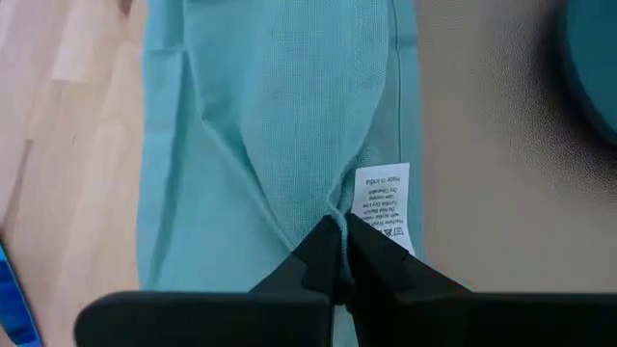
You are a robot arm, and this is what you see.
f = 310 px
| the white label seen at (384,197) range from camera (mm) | 119 |
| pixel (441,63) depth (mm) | 221 |
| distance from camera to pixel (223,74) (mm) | 184 |
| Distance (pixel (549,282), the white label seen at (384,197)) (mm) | 165 |
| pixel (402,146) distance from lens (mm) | 213 |
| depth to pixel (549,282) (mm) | 202 |
